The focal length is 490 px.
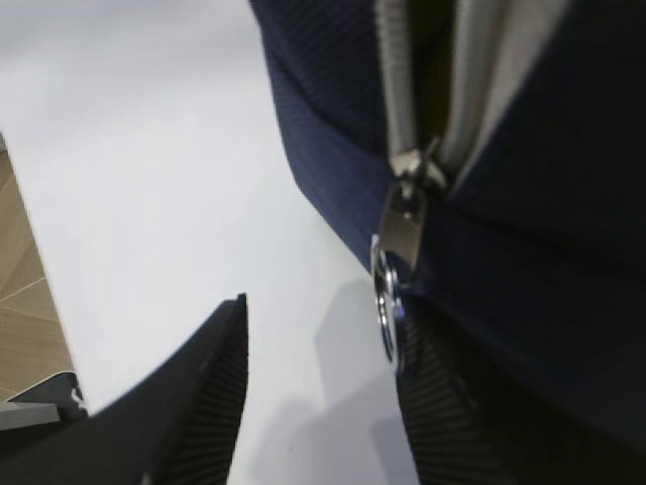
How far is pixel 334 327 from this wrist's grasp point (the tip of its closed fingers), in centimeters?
4.9

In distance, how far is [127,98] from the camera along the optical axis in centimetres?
23.1

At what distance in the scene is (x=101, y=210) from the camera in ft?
0.662

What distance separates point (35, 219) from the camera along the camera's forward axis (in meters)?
0.202

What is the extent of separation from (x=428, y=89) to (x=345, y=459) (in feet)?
0.394

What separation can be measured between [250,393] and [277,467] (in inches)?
0.92

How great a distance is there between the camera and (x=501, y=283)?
0.088 metres

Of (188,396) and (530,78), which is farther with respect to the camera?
(188,396)

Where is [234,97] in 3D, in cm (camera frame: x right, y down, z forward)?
(-4.1, -5.7, 22.6)

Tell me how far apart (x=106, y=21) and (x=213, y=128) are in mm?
100

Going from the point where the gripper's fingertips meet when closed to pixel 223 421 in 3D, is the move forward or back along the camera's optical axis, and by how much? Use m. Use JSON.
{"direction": "back", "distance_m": 0.024}

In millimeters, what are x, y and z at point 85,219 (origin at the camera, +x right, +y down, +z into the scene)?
(-96, -2, 200)

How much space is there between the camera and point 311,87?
3.29 inches

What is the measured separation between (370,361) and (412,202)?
91 mm

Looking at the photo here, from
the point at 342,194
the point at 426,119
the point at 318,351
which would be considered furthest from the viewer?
the point at 318,351

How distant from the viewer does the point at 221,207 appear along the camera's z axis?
19.8 cm

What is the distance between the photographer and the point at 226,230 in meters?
0.192

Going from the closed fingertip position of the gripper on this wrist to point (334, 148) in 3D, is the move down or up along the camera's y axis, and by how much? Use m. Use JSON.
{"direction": "up", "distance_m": 0.040}

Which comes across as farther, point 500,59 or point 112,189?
point 112,189

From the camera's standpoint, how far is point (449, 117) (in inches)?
2.74

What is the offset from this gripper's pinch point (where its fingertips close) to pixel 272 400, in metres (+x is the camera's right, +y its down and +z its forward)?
(-0.016, 0.031, 0.039)

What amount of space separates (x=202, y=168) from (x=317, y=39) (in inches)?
5.71

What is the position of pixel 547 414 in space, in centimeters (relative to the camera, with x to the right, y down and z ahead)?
(3.2, 2.7, 7.2)

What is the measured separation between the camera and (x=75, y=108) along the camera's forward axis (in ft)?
0.758

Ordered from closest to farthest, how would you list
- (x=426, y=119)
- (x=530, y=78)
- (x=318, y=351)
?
(x=530, y=78), (x=426, y=119), (x=318, y=351)

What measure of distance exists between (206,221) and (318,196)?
0.267ft
